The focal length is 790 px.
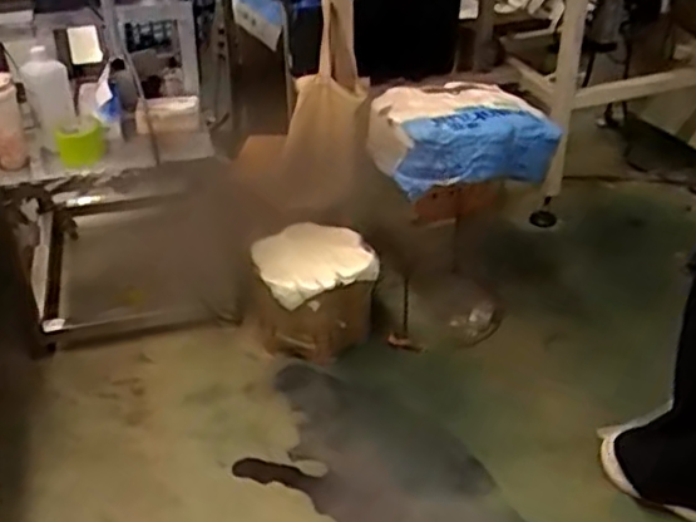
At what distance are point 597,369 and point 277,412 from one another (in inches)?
30.47

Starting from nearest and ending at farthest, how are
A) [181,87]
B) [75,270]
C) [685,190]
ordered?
1. [181,87]
2. [75,270]
3. [685,190]

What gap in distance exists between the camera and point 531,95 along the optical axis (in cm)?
219.5

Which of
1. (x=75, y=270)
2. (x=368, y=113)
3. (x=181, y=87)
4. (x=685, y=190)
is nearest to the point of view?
(x=368, y=113)

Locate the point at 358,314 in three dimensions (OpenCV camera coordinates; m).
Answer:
(0.022, 0.121, 1.797)

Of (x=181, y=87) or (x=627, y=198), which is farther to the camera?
(x=627, y=198)

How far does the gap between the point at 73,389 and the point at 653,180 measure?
1.852 metres

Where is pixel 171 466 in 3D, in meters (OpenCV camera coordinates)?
(-0.361, 0.419, 1.595)

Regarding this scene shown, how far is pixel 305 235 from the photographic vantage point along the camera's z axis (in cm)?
184.1

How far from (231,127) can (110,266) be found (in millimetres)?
590

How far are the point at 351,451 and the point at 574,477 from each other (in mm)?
446

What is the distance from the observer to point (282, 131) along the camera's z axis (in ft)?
6.982

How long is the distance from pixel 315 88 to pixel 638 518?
3.596ft

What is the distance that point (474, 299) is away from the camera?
2.022 meters

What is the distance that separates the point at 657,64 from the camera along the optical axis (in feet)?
7.538

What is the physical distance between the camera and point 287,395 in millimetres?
1763

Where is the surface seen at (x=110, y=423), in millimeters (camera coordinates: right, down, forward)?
(-519, 356, 1707)

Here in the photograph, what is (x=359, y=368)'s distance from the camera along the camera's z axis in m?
1.823

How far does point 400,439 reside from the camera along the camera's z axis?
5.392ft

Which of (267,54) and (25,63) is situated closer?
(25,63)

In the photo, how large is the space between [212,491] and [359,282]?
0.562 metres

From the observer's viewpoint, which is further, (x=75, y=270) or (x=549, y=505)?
(x=75, y=270)

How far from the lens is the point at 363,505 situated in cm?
150.1
